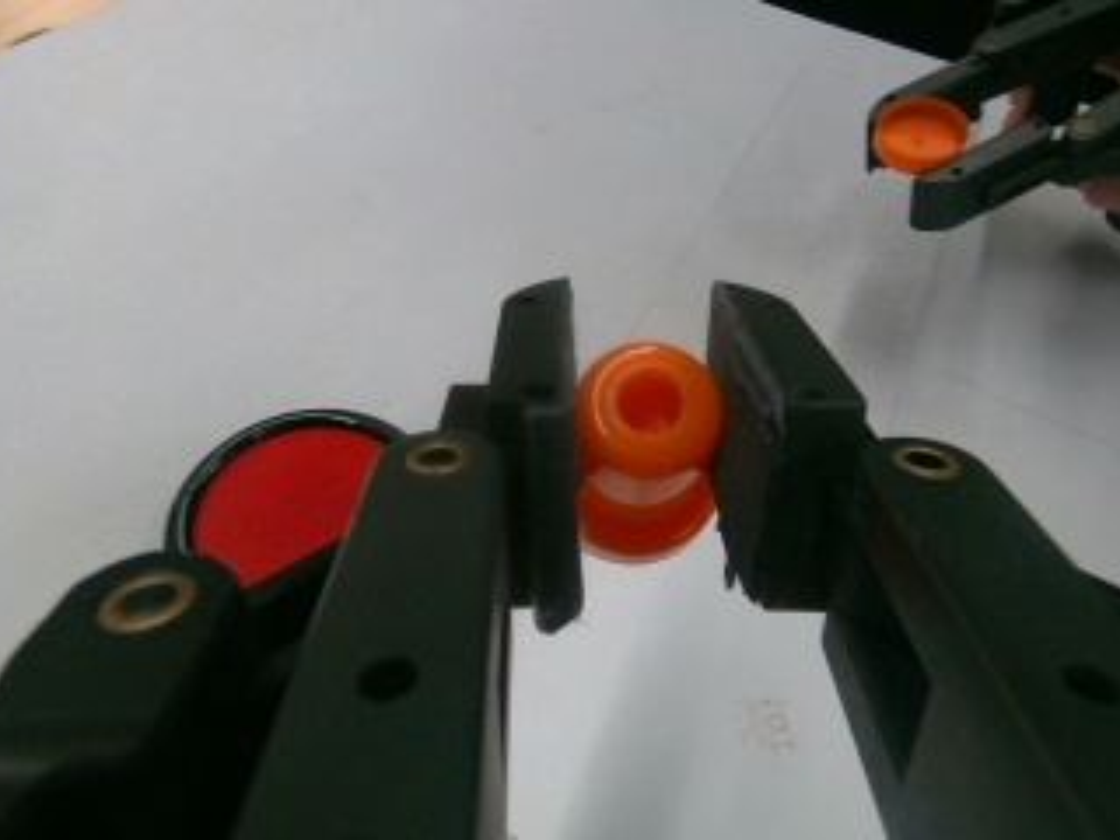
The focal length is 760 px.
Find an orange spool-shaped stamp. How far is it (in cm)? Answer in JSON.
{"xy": [645, 393], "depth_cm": 10.0}
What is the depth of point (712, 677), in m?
0.193
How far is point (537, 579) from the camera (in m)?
0.081
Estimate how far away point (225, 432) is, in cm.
21.8
